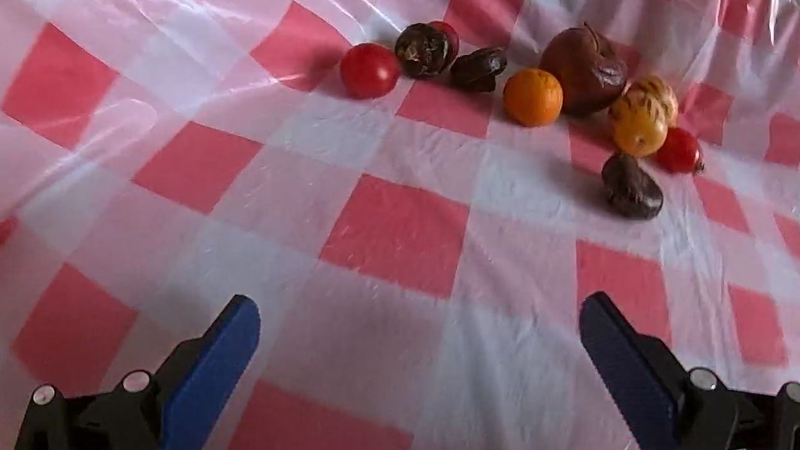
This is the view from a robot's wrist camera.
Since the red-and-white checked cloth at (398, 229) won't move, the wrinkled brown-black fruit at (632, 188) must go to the left in the image to meet it.
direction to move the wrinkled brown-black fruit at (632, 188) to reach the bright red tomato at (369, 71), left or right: left
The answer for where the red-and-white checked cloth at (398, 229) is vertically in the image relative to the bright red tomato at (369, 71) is down.
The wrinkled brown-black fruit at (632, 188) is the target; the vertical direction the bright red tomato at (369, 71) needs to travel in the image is down.
